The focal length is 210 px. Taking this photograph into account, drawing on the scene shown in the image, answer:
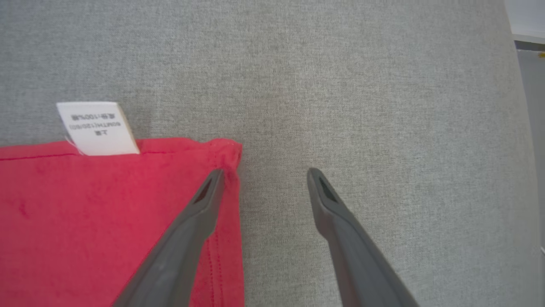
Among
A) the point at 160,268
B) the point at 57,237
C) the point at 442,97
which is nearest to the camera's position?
the point at 160,268

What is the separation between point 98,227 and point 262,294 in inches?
4.12

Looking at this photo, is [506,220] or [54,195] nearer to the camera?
[54,195]

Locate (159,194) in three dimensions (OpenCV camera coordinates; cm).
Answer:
(-6.8, 1.5, 12.4)

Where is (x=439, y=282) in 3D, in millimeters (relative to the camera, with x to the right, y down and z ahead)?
(115, 79, 141)

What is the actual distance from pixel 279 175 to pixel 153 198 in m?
0.076

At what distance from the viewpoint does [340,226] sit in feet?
0.241

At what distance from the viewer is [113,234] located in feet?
0.392

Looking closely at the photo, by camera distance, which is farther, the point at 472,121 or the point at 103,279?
the point at 472,121

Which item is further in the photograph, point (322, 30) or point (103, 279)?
point (322, 30)

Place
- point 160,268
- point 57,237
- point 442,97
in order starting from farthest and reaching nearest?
point 442,97
point 57,237
point 160,268

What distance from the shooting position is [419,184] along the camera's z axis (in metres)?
0.142

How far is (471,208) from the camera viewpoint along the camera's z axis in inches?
5.84

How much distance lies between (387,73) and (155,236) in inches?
7.29

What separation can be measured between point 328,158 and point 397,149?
50mm

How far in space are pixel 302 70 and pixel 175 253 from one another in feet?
0.413

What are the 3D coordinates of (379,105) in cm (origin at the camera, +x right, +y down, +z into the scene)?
(7.2, -4.4, 14.1)

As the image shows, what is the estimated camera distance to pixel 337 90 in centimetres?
13.8

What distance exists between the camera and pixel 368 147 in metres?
0.137

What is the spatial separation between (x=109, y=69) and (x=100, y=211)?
0.279 ft

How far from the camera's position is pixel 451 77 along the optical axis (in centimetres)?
15.5

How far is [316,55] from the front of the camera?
13.9 centimetres

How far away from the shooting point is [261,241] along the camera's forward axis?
0.125 meters
